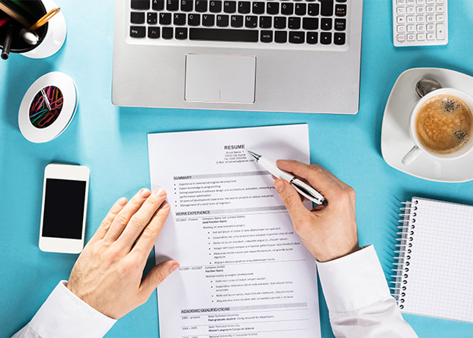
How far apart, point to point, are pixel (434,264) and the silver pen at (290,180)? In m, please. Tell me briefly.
Looks like 0.222 m.
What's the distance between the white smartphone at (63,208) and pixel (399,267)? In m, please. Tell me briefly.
Around 0.451 m.
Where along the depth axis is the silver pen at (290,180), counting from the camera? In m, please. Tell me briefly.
Roughly 0.614 m.
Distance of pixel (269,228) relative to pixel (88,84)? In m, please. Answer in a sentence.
It comes to 0.310 m.
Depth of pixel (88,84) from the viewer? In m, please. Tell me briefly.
0.646 m from the camera.
